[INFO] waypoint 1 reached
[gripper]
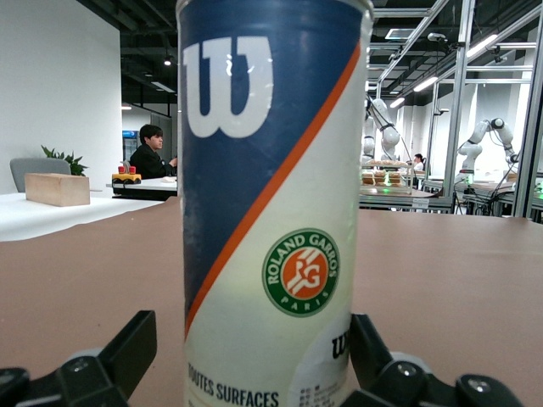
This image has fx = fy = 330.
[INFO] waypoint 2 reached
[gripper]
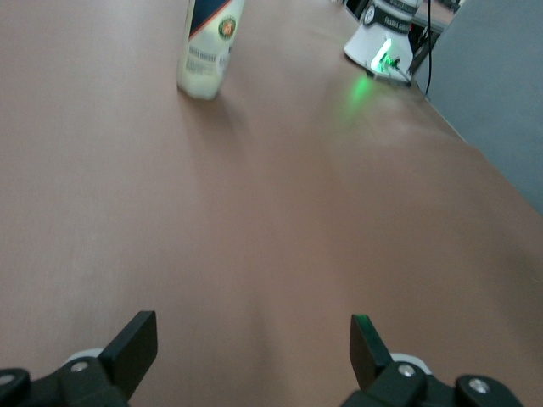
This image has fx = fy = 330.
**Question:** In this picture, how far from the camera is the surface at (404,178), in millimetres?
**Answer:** 596

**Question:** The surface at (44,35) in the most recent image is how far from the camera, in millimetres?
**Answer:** 498

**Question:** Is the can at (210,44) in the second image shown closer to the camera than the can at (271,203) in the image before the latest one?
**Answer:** no

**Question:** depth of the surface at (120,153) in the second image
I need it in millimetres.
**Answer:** 391

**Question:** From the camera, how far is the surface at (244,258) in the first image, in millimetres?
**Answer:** 107

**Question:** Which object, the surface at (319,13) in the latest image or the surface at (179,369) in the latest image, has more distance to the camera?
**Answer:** surface at (319,13) in the latest image

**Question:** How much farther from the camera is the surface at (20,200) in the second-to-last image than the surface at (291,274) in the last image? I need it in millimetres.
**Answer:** 759

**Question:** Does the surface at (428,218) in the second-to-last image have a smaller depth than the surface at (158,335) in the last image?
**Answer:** no

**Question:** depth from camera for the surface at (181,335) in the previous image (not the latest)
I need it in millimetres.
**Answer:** 295

